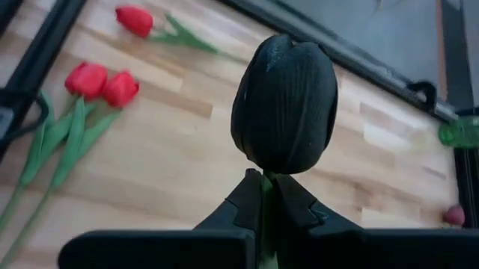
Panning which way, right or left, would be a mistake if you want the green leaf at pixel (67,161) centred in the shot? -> right
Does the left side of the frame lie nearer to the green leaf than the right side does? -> yes
